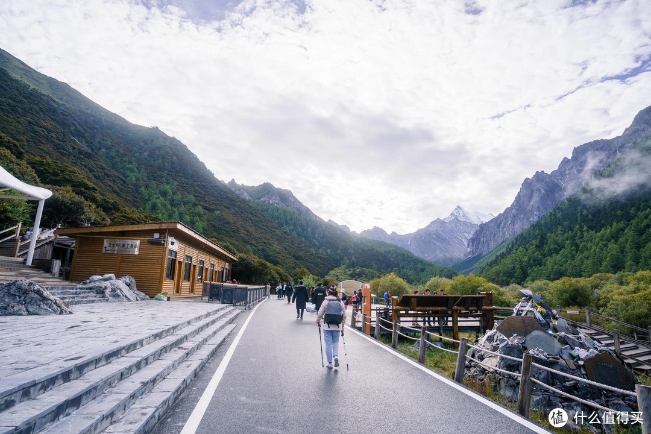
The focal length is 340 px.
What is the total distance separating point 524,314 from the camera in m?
11.0

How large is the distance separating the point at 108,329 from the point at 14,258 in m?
16.2

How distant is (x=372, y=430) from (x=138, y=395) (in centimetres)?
280

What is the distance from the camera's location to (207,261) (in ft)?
96.3

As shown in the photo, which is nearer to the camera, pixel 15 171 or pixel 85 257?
pixel 85 257

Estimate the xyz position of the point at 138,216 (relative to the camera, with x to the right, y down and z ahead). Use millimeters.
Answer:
(-26216, -127, 47594)

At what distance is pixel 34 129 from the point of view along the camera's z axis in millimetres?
63219

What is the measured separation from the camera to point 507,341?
30.6 feet

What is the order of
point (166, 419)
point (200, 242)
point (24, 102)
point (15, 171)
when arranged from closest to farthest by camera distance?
point (166, 419)
point (200, 242)
point (15, 171)
point (24, 102)

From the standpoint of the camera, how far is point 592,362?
838 centimetres

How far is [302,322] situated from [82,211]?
98.7 ft

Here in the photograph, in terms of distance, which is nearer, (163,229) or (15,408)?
(15,408)

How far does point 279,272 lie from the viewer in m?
62.5

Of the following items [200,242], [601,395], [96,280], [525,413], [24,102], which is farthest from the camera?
[24,102]

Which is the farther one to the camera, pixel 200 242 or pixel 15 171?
pixel 15 171

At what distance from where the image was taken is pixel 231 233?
78.6m

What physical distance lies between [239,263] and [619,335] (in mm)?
43195

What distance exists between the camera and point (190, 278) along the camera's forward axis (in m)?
24.4

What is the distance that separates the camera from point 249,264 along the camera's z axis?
50.6 metres

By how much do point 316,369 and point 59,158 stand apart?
72.7 m

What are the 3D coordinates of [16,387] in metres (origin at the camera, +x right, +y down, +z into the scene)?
(-2.72, 1.50, 2.99)

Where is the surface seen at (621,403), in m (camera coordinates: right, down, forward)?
(6.93, 4.36, 7.95)

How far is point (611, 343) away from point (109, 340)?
2167cm
